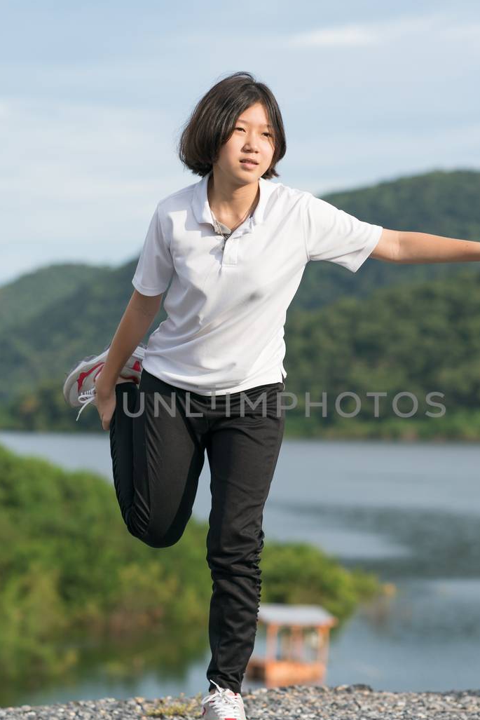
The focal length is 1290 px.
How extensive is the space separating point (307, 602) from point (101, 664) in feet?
57.3

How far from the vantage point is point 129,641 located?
50497mm

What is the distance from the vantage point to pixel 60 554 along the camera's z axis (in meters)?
52.0

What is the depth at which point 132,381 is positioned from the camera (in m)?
4.60

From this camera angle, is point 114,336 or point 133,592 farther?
point 133,592

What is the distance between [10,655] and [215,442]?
128ft

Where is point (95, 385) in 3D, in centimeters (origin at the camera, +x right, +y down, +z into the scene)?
(-51, 9, 459)

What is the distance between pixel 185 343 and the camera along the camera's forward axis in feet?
13.8

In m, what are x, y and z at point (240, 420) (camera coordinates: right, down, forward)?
(0.00, 0.20, 4.28)

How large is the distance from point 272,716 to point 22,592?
45.6 meters

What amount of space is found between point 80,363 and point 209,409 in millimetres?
719

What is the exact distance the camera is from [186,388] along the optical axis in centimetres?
426

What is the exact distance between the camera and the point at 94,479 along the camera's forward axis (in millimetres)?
56940

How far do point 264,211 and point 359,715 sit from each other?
2040 mm

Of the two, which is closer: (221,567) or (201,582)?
(221,567)

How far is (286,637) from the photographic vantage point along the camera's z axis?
49250 millimetres

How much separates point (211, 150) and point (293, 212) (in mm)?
331

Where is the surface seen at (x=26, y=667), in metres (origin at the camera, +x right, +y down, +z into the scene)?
(-6.95, 9.98, 42.04)

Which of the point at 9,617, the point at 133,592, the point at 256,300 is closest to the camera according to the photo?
the point at 256,300

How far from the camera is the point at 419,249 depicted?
4.34 m

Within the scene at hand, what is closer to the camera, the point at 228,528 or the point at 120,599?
the point at 228,528

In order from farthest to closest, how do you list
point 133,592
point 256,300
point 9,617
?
point 133,592 → point 9,617 → point 256,300

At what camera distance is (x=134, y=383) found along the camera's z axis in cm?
460
